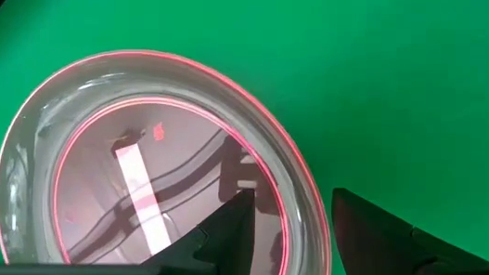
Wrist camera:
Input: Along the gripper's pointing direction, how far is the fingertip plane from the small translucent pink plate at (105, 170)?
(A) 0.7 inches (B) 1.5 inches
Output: (B)
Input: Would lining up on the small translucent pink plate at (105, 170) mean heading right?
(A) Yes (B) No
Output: (B)
